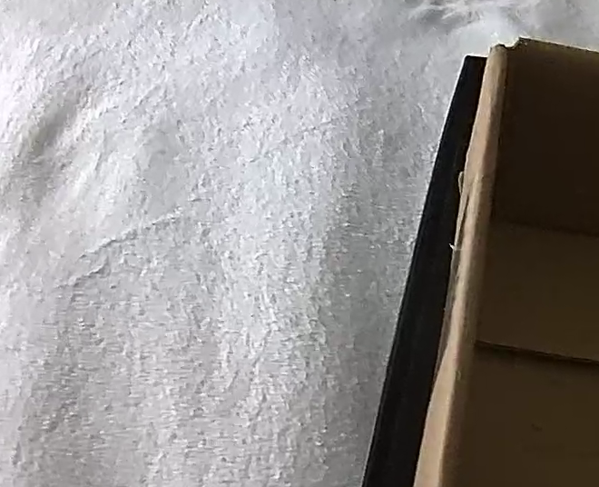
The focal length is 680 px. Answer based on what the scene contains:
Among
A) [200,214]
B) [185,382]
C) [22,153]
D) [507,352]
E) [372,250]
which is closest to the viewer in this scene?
[507,352]

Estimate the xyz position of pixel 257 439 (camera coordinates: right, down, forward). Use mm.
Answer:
(-16, 68, 233)

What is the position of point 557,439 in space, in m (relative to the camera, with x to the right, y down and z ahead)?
(0.085, 0.064, 0.204)

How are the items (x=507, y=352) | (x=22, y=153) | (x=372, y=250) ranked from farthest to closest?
(x=22, y=153)
(x=372, y=250)
(x=507, y=352)

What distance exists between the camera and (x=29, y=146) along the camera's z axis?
36.9cm

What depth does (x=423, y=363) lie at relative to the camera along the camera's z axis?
0.753ft

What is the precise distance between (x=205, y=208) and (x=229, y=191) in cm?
1.4

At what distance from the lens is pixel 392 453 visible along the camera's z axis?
0.674 feet

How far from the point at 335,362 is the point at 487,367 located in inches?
2.25

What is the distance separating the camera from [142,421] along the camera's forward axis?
0.807 feet

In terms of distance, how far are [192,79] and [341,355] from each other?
0.209 m

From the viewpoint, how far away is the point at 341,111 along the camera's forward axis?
34.8 cm

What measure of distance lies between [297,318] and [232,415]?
0.047 metres

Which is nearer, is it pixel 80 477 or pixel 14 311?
pixel 80 477

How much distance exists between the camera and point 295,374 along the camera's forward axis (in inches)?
9.75

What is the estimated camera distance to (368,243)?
28.6 centimetres

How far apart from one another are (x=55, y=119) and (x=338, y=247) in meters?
0.204

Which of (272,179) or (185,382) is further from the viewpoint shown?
(272,179)

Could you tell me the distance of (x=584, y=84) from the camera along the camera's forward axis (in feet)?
0.689

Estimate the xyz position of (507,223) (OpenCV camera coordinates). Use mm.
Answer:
(82, -9, 259)

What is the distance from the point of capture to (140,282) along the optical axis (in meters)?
0.291

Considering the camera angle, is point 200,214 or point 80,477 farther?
point 200,214

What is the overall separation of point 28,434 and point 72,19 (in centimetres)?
32.0
